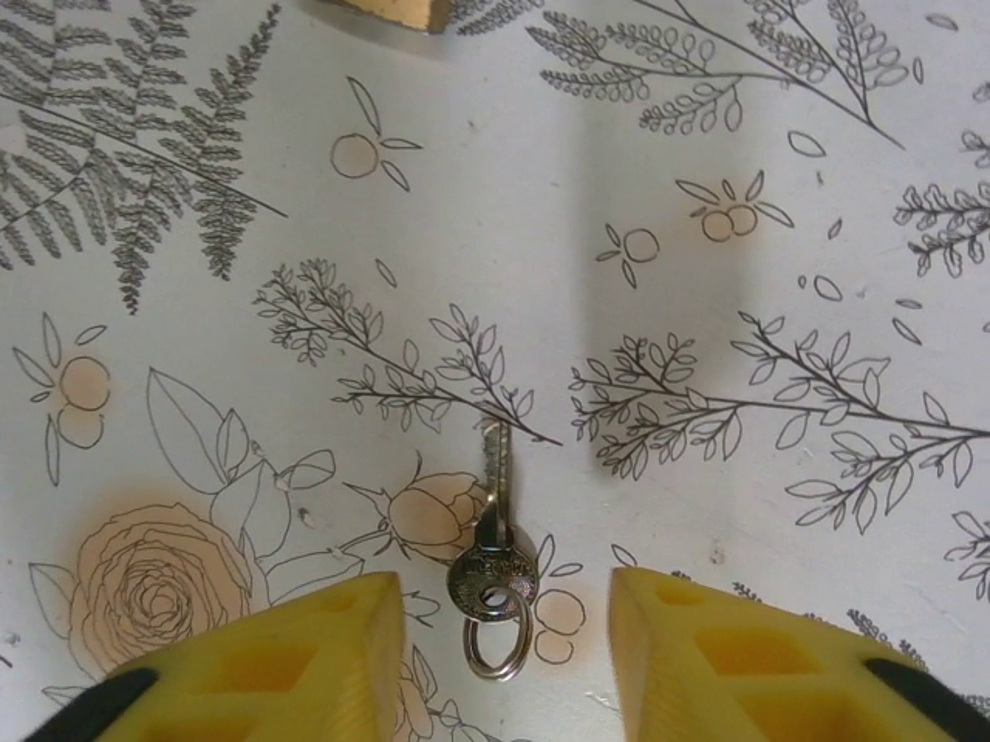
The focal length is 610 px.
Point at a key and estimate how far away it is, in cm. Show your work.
Position in the image: (492, 571)
Endpoints: (492, 422), (492, 622)
Span in pixels = 622 - 422 = 200 px
Physical span ≈ 3.4 cm
Distance = focal length · physical span / span in pixels = 610 · 3.4 / 200 = 10.4 cm
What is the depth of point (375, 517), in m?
0.107
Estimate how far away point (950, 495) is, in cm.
9.6
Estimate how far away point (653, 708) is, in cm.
7.2
